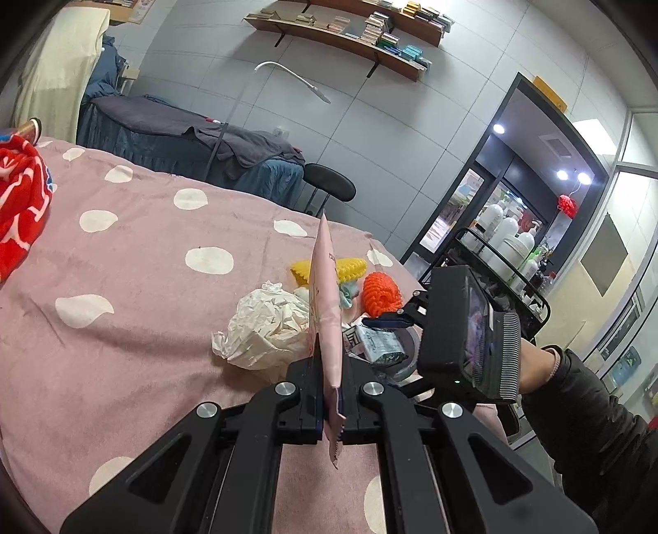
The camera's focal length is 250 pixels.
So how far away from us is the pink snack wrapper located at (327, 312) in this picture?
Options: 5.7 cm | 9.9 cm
9.9 cm
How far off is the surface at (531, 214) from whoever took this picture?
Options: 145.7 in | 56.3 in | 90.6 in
145.7 in
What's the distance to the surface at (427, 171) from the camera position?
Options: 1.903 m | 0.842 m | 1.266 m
1.266 m
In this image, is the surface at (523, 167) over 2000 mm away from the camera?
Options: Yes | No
Yes
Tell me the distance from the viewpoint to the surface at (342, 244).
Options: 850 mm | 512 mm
512 mm
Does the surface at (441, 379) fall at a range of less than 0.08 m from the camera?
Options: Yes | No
No
